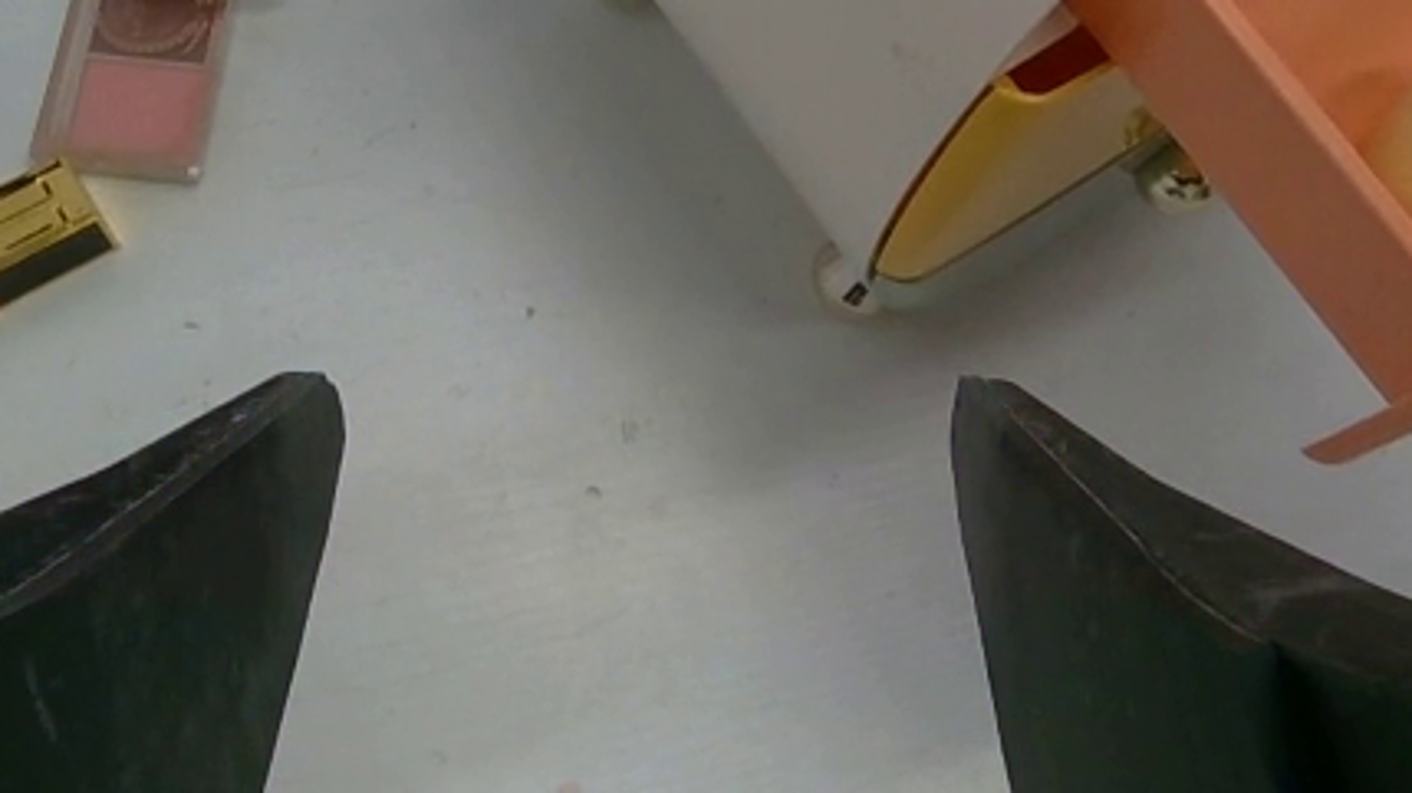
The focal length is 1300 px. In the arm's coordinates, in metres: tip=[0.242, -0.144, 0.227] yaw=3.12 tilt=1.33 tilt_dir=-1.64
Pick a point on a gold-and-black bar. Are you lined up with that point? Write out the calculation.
Gold-and-black bar: pixel (27, 231)
Going straight down, the gripper lands at: (536, 664)
Error right in the image ≈ -0.143 m
Error up in the image ≈ 0.105 m
Image right, in the arm's axes = (cos(yaw), sin(yaw)) = (cos(3.12), sin(3.12)) = (-1.000, 0.022)
Image up, in the arm's axes = (-sin(yaw), cos(yaw)) = (-0.022, -1.000)
Move = error right * image right + error up * image up = -0.143 * (-1.000, 0.022) + 0.105 * (-0.022, -1.000) = (0.141, -0.108) m
Target = tip + move = (0.242, -0.144) + (0.141, -0.108) = (0.383, -0.252) m
Distance to move = sqrt(0.141^2 + (-0.108)^2) = 0.178 m
Lined up (within 0.02 m)? 0.178 >= 0.02, so no
